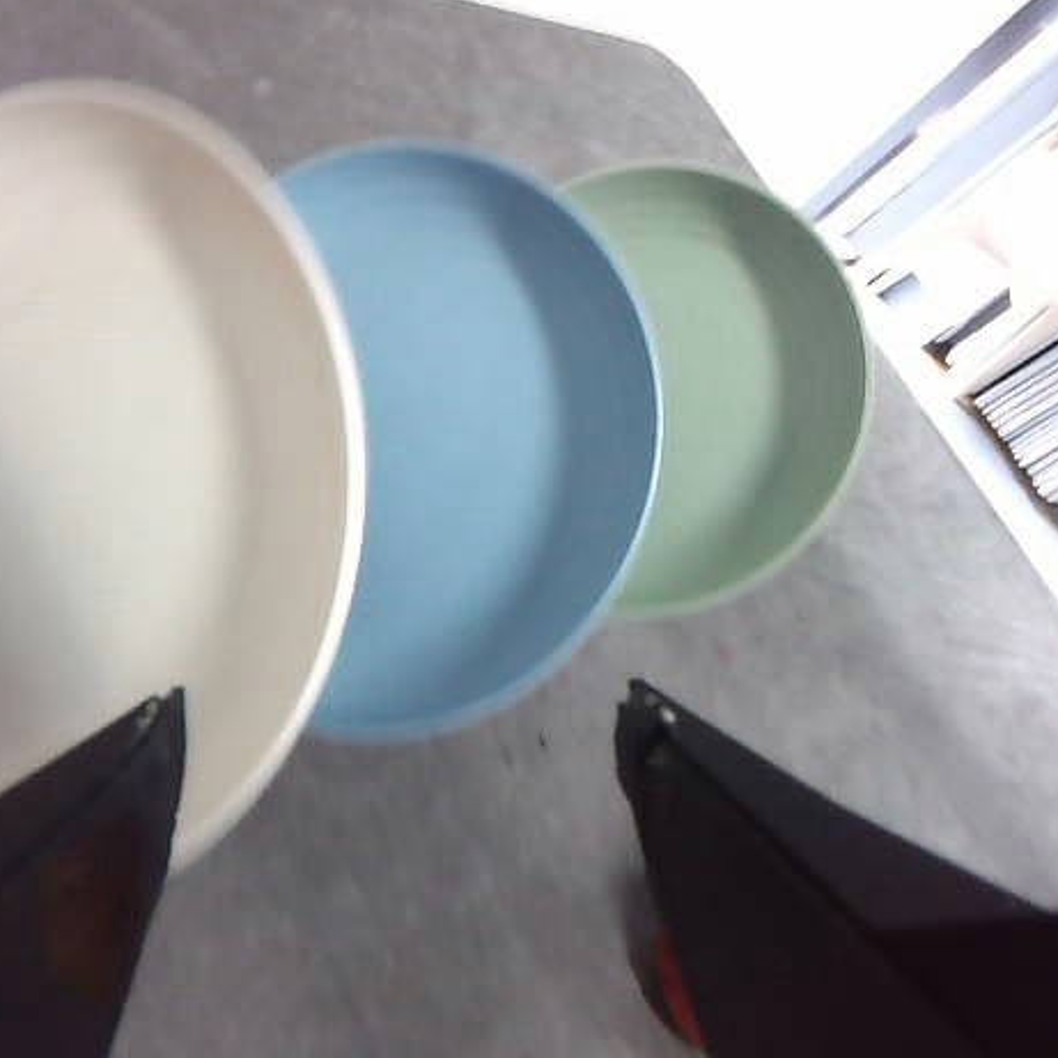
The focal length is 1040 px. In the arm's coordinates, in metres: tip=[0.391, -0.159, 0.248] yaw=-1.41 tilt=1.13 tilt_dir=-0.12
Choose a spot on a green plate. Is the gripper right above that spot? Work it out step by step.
Green plate: at (751, 317)
Going straight down, the gripper lands: left of the picture
Error right in the picture ≈ 0.226 m
Error up in the picture ≈ 0.299 m
Picture right, in the arm's axes = (cos(yaw), sin(yaw)) = (cos(-1.41), sin(-1.41)) = (0.160, -0.987)
Picture up, in the arm's axes = (-sin(yaw), cos(yaw)) = (0.987, 0.160)
Move = error right × picture right + error up × picture up = 0.226 × (0.160, -0.987) + 0.299 × (0.987, 0.160) = (0.331, -0.175) m
New position = tip + move = (0.391, -0.159) + (0.331, -0.175) = (0.722, -0.334) m
Length of the move = √(0.331² + (-0.175)²) = 0.374 m
Lined up (within 0.02 m)? 0.374 ≥ 0.02, so no
